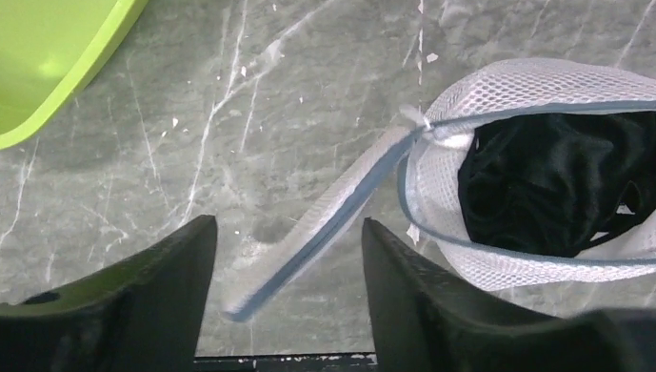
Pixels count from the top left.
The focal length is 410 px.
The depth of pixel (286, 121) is 32.2 centimeters.
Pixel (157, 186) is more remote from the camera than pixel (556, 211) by 5.4 centimeters.
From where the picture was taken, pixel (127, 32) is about 28.7 centimeters away.
